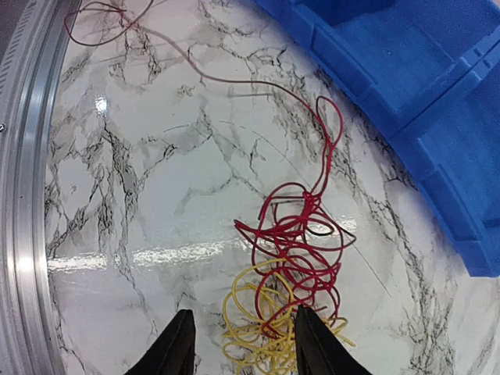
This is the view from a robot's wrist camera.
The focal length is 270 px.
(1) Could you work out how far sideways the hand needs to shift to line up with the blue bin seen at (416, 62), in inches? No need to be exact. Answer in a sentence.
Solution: With respect to the gripper tips, the lateral displacement of the blue bin seen at (416, 62) is 8 inches right.
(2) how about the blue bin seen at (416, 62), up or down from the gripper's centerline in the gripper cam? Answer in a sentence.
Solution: To point right at the blue bin seen at (416, 62), the image-frame shift for the gripper is up.
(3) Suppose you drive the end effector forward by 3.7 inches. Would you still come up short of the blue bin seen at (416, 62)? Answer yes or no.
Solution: yes
